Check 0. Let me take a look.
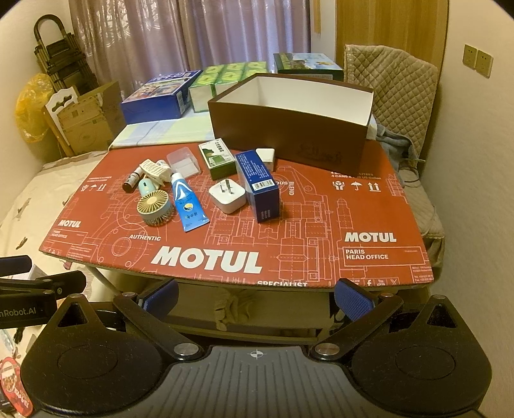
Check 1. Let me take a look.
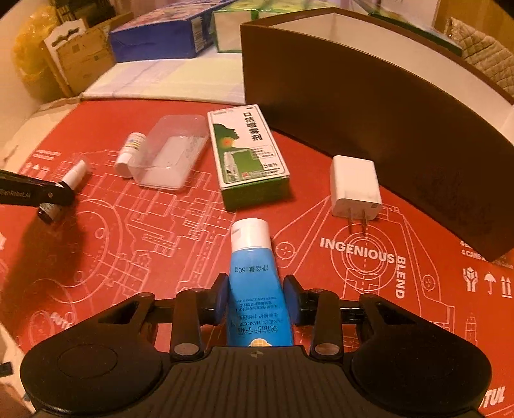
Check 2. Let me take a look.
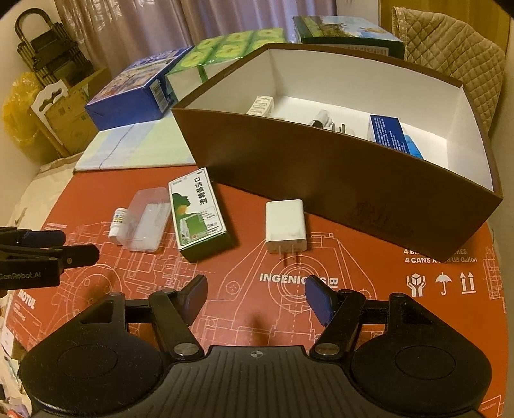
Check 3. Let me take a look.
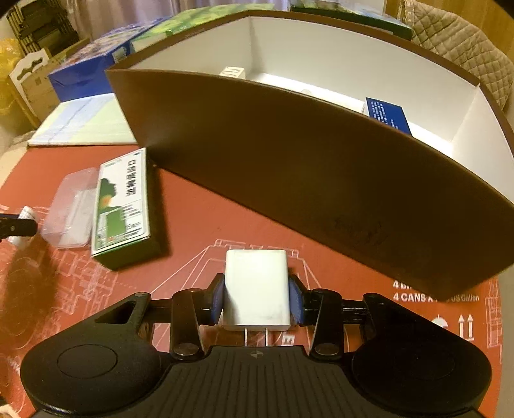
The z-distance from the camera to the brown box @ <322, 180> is 13.2 cm.
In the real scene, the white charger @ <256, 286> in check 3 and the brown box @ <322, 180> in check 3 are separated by 6.9 cm, point to point.
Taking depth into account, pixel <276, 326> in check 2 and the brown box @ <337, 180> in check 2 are 14.5 cm apart.
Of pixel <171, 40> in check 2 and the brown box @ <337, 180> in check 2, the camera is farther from pixel <171, 40> in check 2.
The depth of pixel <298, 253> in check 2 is 24.8 cm.
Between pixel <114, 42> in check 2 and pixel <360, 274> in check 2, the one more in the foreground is pixel <360, 274> in check 2.
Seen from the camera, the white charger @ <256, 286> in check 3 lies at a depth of 12.7 cm.
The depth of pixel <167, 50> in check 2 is 123.3 cm.
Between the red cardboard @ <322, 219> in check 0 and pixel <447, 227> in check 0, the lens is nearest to the red cardboard @ <322, 219> in check 0.
